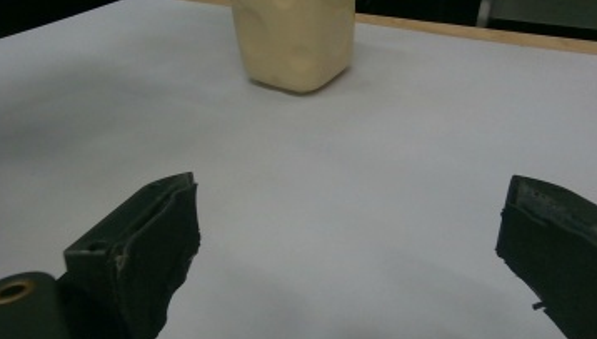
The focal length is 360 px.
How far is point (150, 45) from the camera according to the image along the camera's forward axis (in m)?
0.433

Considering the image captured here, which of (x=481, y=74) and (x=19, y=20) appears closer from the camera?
(x=481, y=74)

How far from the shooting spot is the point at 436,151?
0.775ft

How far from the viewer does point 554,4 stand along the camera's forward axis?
4.497 ft

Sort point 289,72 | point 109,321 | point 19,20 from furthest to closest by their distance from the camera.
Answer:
1. point 19,20
2. point 289,72
3. point 109,321

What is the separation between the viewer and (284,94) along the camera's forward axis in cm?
31.3

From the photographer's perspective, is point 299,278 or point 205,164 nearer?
point 299,278

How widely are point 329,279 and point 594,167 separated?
177mm

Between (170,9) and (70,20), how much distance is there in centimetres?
14.5

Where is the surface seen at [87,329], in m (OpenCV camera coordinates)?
(-0.037, 0.028, 0.065)

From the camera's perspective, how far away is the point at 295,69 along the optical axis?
28.9cm

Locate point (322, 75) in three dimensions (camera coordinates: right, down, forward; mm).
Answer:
(20, -77, 298)

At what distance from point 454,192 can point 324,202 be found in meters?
0.075

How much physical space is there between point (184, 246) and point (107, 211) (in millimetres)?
159

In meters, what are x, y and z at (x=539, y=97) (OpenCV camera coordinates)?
(0.189, -0.056, 0.277)

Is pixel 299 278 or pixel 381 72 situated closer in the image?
pixel 299 278

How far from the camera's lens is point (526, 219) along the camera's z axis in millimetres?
79

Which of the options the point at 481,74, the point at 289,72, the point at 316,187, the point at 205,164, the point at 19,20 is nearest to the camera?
the point at 316,187

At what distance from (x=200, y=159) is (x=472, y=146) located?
183 millimetres

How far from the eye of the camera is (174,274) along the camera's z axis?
0.080 m

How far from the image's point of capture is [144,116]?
0.305 m

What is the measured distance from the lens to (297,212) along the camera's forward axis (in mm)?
204

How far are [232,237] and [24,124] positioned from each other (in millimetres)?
238
